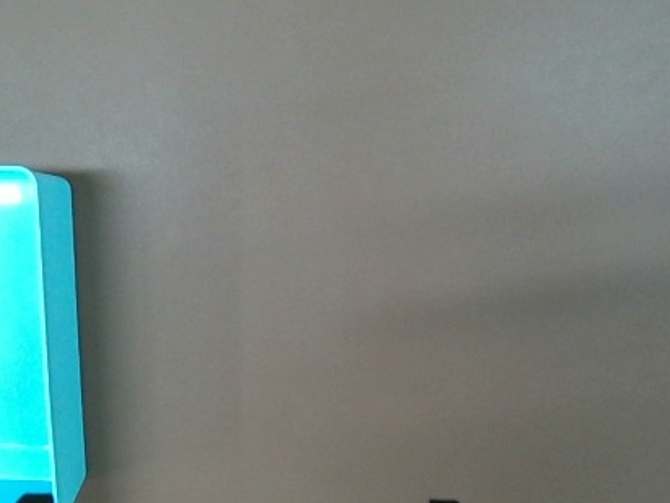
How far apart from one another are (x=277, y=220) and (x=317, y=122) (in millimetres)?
93

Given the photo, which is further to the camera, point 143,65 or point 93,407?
point 93,407

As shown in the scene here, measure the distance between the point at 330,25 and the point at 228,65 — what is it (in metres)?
0.095

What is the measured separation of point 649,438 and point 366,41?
1.524 feet

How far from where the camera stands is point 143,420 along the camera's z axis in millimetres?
594

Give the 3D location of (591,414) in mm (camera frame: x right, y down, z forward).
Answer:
(247, 158, 621)

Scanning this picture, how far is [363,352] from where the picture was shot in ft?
1.965

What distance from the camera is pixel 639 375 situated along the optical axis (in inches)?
24.36

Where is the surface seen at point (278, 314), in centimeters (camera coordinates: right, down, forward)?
(-5.3, 6.0, 58.9)

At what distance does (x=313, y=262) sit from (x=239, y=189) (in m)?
0.094

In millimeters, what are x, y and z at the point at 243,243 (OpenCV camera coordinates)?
(-85, -7, 578)

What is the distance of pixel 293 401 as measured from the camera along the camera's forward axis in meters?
0.601

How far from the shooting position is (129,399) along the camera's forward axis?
591 millimetres

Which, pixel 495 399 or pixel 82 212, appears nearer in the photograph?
pixel 82 212

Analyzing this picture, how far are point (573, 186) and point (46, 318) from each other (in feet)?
1.551

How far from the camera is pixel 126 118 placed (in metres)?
0.556

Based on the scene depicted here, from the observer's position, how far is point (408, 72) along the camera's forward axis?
56.7 centimetres

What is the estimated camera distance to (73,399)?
1.846 ft

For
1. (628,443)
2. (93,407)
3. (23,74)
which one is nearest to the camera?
(23,74)

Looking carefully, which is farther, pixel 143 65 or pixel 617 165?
pixel 617 165

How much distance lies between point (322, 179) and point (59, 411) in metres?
0.312

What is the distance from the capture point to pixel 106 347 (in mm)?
582

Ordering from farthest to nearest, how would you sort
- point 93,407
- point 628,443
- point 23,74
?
point 628,443 > point 93,407 > point 23,74
